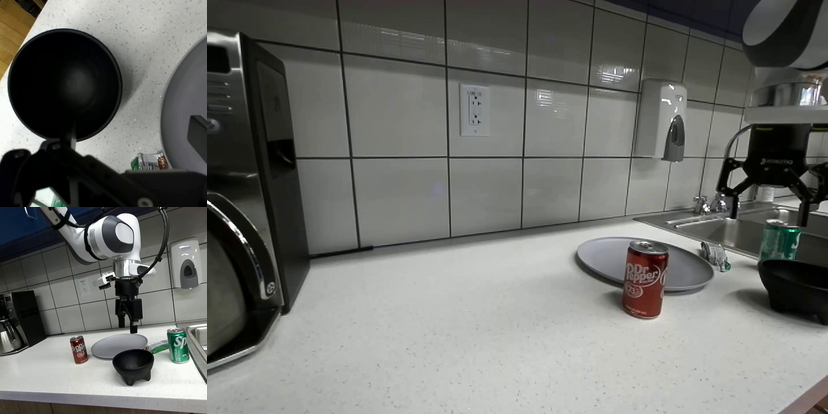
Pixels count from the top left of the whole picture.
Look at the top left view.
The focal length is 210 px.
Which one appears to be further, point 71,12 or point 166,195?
point 71,12

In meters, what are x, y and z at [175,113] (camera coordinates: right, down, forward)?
(0.097, 0.013, 0.290)

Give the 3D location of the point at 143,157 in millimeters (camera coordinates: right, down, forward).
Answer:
(55, 77, 300)

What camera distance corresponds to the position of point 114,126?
0.295 metres

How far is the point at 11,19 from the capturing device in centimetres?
107.8

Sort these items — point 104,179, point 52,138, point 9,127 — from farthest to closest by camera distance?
point 9,127
point 52,138
point 104,179

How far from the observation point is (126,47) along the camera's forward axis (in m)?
0.276

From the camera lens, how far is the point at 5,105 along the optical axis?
282mm

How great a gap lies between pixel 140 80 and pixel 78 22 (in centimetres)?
11.2

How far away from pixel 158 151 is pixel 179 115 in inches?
2.31

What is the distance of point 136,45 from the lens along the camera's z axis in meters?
0.277

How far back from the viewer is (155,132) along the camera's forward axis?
11.78 inches

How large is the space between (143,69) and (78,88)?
0.091 m

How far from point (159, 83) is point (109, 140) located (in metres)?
0.105

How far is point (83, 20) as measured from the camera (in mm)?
268

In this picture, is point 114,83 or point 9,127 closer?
point 114,83

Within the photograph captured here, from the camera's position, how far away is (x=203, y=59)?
0.279m

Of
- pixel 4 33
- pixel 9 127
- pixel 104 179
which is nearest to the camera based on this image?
pixel 104 179

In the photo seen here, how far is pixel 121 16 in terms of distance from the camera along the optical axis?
0.269 m

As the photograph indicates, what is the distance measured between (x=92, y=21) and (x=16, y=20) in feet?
3.225

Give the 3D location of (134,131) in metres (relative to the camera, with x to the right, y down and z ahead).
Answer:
(0.043, 0.039, 0.297)

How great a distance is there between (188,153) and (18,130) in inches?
9.51
